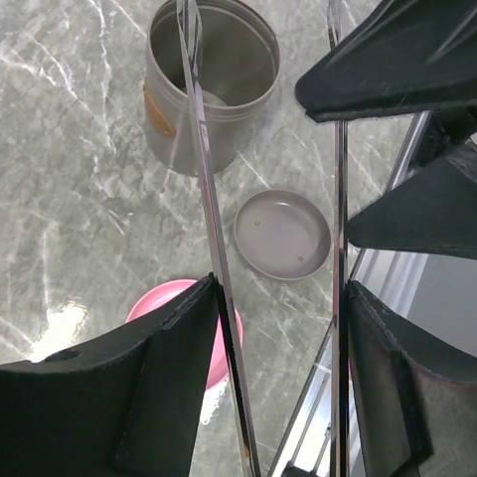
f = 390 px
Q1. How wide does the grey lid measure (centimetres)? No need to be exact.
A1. 11 cm

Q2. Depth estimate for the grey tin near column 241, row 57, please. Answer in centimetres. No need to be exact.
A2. 36 cm

